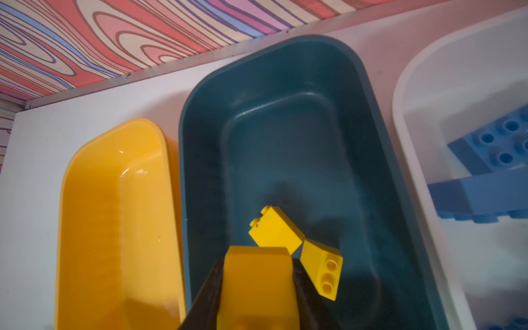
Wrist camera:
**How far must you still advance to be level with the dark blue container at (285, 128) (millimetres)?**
Roughly 143 mm ahead of the tips.

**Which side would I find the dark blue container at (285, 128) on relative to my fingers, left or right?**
It's right for the dark blue container at (285, 128).

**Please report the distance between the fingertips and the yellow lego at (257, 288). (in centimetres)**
I estimate 2.2 cm.

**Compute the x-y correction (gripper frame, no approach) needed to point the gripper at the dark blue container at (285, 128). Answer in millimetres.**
It's 39 mm right and 27 mm up in the gripper's frame.

